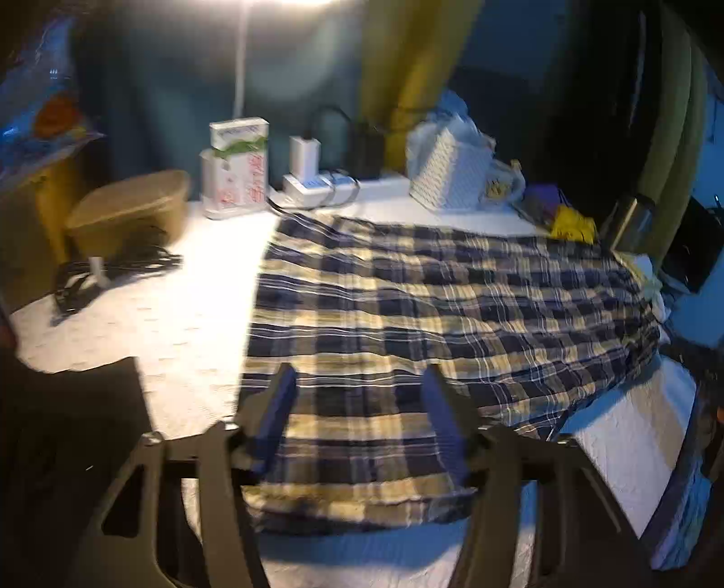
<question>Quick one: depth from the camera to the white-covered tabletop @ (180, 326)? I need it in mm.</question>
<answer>~185mm.</answer>
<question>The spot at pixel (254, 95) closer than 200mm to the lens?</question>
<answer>No.</answer>
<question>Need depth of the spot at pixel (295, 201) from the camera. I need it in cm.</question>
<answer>~34.8cm.</answer>
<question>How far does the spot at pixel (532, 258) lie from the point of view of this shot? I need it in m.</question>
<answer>~0.297m.</answer>
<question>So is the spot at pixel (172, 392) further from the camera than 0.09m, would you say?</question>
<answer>Yes.</answer>
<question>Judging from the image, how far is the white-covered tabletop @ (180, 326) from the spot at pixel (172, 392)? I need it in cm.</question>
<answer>~5.8cm.</answer>
